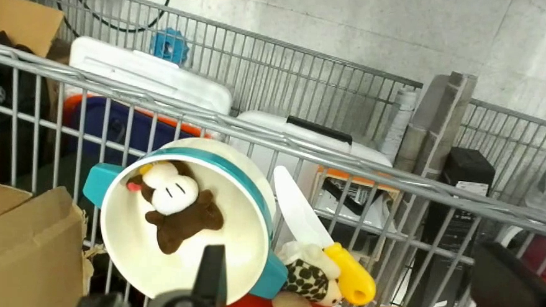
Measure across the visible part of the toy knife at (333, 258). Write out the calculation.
Real size ≈ 12.4 cm
Edges: (274, 182), (368, 302)
Apparent size = √((368 - 274)² + (302 - 182)²) = 152 px
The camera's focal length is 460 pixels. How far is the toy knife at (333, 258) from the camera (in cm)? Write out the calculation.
Depth = focal length × real size / apparent size = 460 × 12.4 / 152 = 37.5 cm
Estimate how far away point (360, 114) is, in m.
0.938
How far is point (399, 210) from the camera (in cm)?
91.6
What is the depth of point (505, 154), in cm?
91.5
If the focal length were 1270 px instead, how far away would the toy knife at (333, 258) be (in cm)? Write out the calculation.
Depth = focal length × real size / apparent size = 1270 × 12.4 / 152 = 103.6 cm
